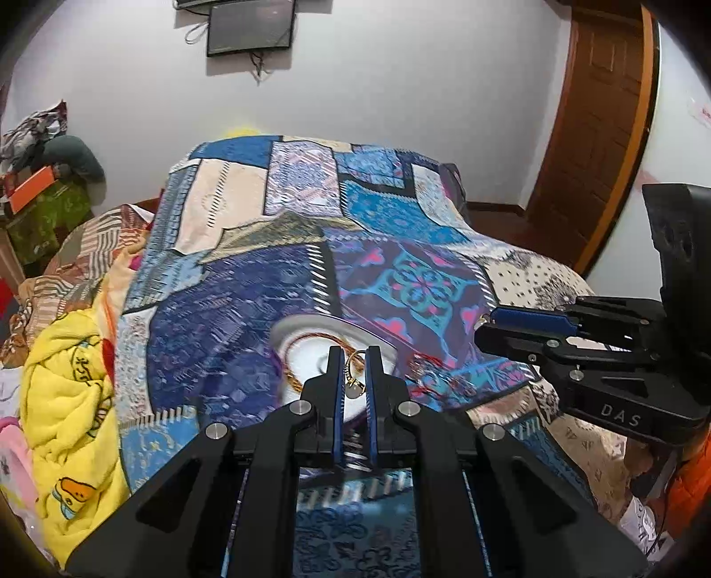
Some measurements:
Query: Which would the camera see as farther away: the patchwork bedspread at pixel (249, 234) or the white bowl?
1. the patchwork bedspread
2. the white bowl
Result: 1.
